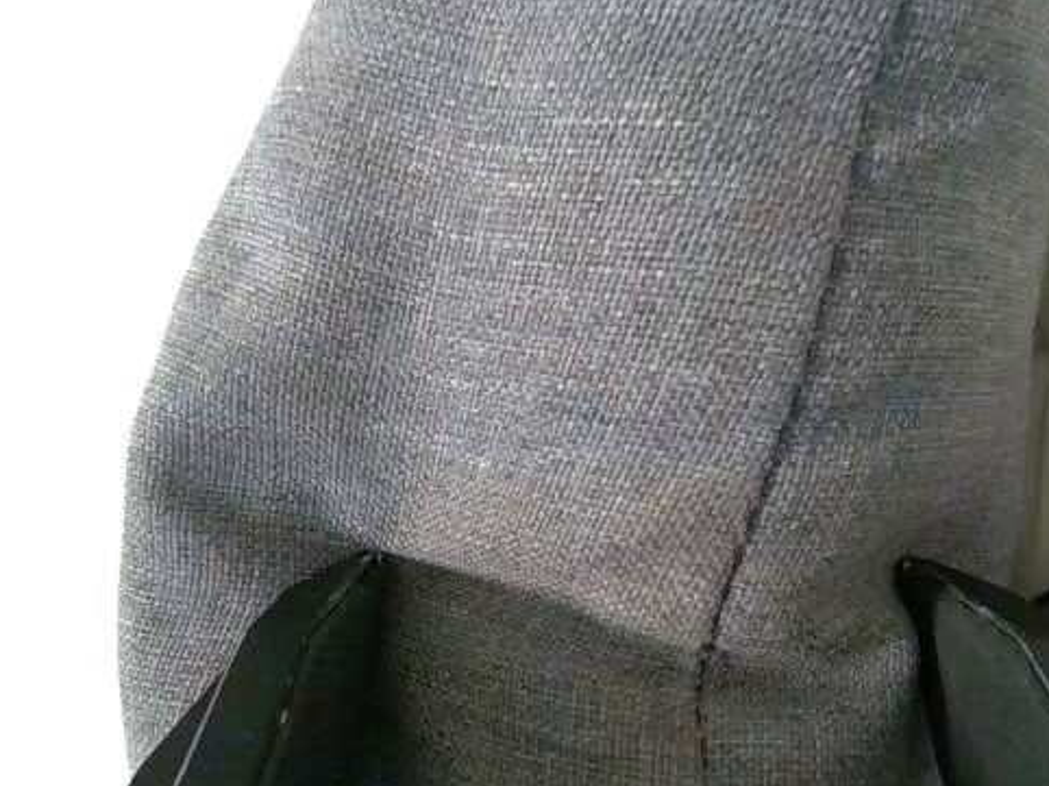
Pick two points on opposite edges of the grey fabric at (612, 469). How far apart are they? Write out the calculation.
Real span ≈ 9.8 cm
Edges: (141, 422), (1018, 510)
Apparent span = √((1018 - 141)² + (510 - 422)²) = 881 px
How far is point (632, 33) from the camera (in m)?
0.07
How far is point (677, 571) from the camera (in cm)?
8.1
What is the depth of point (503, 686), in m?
0.09
